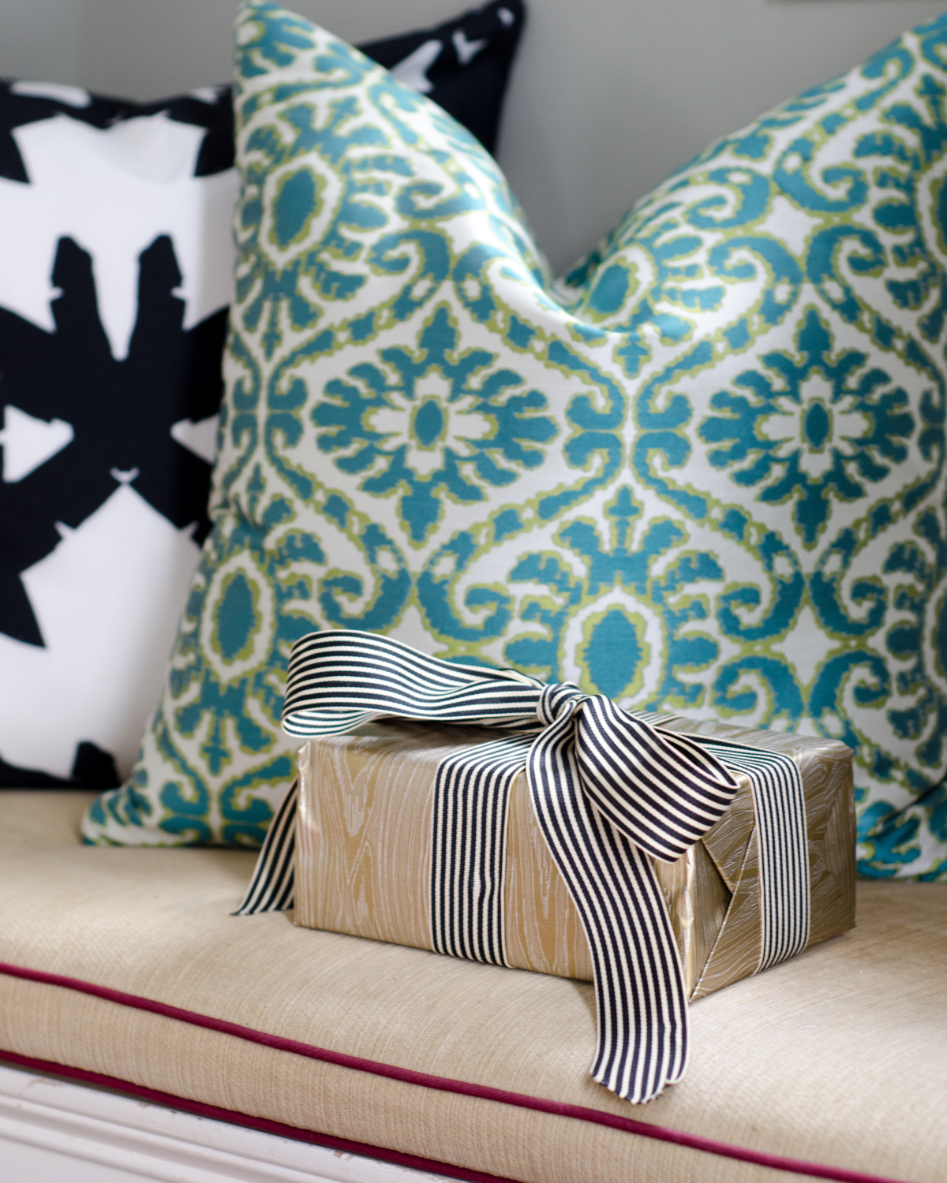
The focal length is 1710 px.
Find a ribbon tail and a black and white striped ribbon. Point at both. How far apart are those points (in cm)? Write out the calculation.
Ribbon tail: at (615, 927), depth ≈ 80.4 cm
Black and white striped ribbon: at (575, 815), depth ≈ 82.1 cm
Difference in the image plane ≈ 5.4 cm
Depth difference = 82.1 − 80.4 = 1.7 cm
Total distance = √(difference in the image plane² + depth difference²) = √(5.4² + 1.7²) = 5.7 cm
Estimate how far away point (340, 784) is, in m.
0.900
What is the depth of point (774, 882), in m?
0.847
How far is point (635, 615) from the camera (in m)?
0.989
